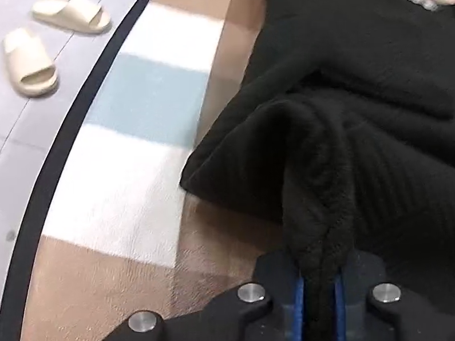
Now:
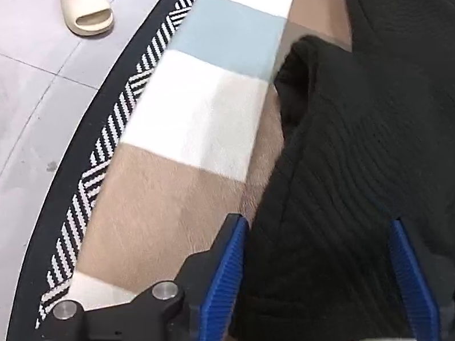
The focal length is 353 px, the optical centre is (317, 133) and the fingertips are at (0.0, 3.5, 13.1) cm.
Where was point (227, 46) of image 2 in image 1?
[146, 113]
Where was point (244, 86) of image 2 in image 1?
[166, 158]
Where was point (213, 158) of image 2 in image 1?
[139, 244]
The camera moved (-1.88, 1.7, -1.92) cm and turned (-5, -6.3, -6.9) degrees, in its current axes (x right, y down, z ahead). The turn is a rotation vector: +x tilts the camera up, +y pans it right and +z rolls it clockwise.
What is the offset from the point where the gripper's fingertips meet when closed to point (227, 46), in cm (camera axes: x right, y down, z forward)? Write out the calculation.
In image 1: (146, 113)
Lens distortion: too large to triangulate
Depth by eye ≈ 22.2 cm
Right of the camera ≈ -5.9 cm
Down from the camera ≈ -5.7 cm
From the fingertips = (right, down, depth) - fingertips = (-5.9, -5.7, 22.2) - (0.0, 3.5, 13.1) = (-5.9, -9.2, 9.1) cm
Between the fingers? no
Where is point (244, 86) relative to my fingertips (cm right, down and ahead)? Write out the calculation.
In image 1: (166, 158)
Lens distortion: too large to triangulate
Depth by eye ≈ 21.0 cm
Right of the camera = (x - centre x) × depth / focal length = (244 - 317) × 21.0 / 353 = -4.3 cm
Down from the camera = (y - centre y) × depth / focal length = (86 - 133) × 21.0 / 353 = -2.8 cm
From the fingertips = (right, down, depth) - fingertips = (-4.3, -2.8, 21.0) - (0.0, 3.5, 13.1) = (-4.3, -6.3, 7.9) cm
Between the fingers? no
